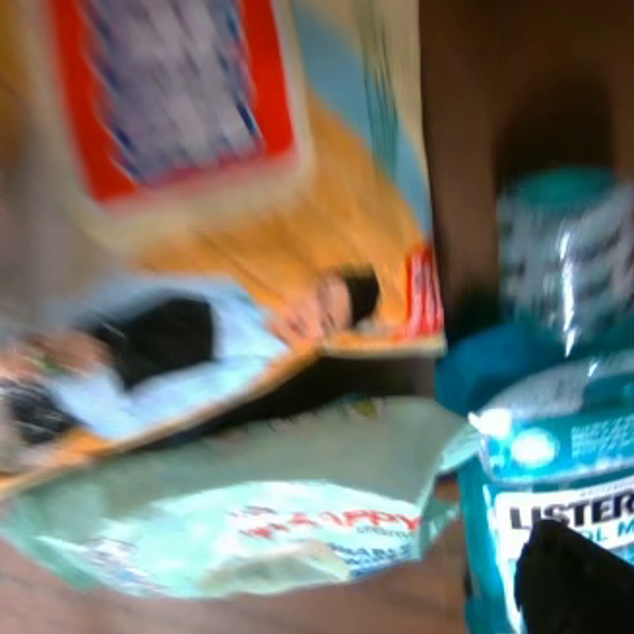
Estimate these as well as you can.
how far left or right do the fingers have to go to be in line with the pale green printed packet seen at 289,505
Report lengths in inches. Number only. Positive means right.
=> 0.4
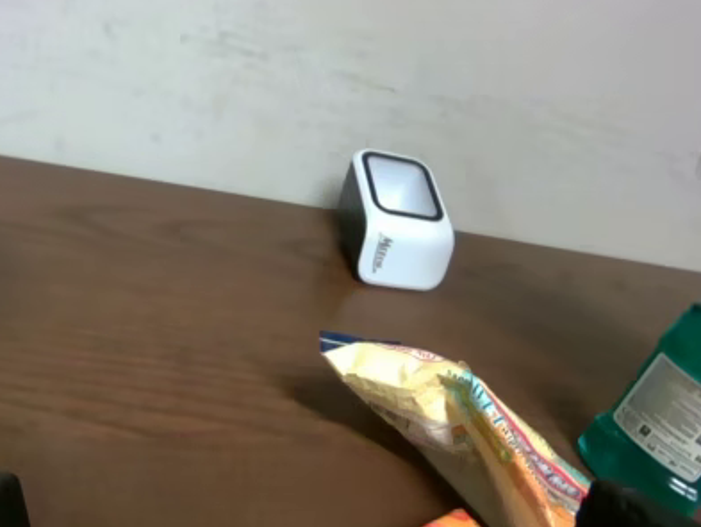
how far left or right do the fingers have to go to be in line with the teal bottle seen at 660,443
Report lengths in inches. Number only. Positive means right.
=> 8.6
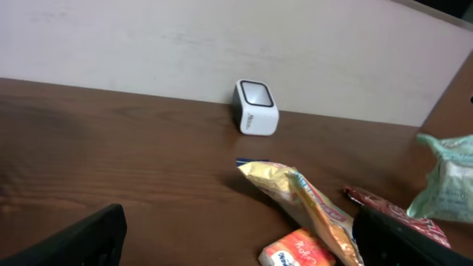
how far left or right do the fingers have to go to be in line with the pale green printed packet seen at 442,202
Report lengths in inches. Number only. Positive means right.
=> 6.4
